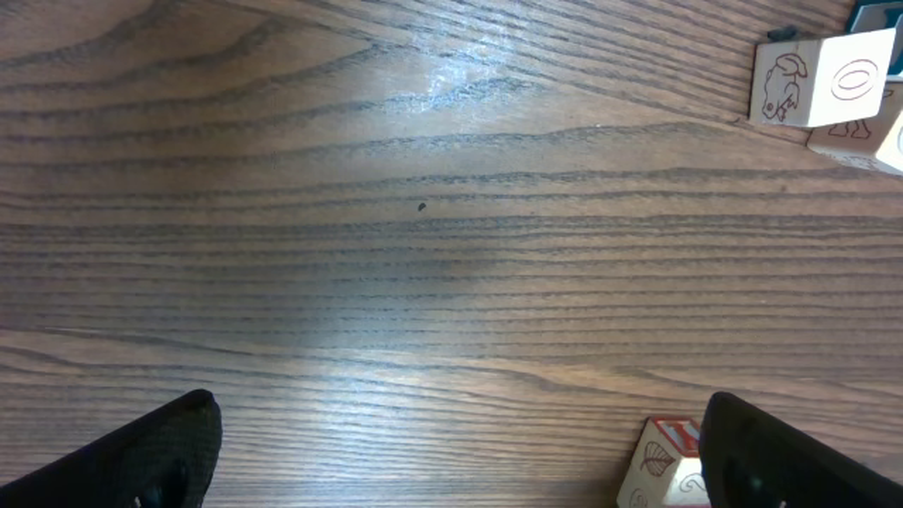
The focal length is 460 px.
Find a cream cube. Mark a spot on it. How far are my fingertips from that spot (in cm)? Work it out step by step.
Where the fingertips would meet: at (448, 417), depth ≈ 9.5 cm
Cream cube: at (820, 76), depth ≈ 16.1 cm
Forward = object depth − fingertip depth = 16.1 − 9.5 = 6.6 cm
Right of the fingertips ≈ 13.1 cm
Down from the fingertips ≈ -9.7 cm
Total distance = √(forward² + right² + down²) = √(6.6² + 13.1² + (-9.7)²) = 17.6 cm
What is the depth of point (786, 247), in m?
0.224
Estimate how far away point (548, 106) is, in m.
0.175
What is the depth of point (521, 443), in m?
0.233
